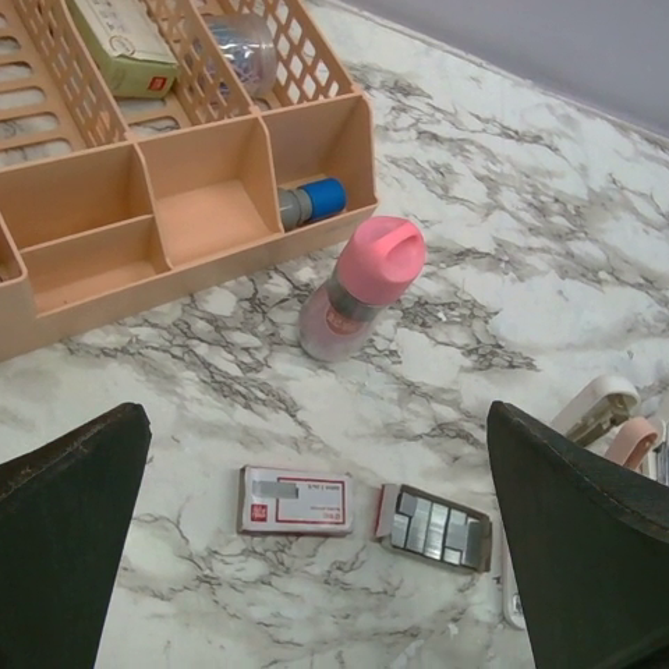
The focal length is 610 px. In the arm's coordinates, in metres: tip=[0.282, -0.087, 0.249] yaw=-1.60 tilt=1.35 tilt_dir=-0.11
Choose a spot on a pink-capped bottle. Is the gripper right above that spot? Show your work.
Pink-capped bottle: pixel (382, 257)
Spot straight below the gripper: (193, 546)
Offset right in the picture ≈ 0.065 m
Offset up in the picture ≈ 0.128 m
Picture right, in the arm's axes = (cos(yaw), sin(yaw)) = (cos(-1.60), sin(-1.60)) = (-0.029, -1.000)
Picture up, in the arm's axes = (-sin(yaw), cos(yaw)) = (1.000, -0.029)
Move = offset right × picture right + offset up × picture up = 0.065 × (-0.029, -1.000) + 0.128 × (1.000, -0.029) = (0.126, -0.069) m
Target = tip + move = (0.282, -0.087) + (0.126, -0.069) = (0.408, -0.156) m
Length of the move = √(0.126² + (-0.069)²) = 0.144 m
Lined up (within 0.02 m)? 0.144 ≥ 0.02, so no
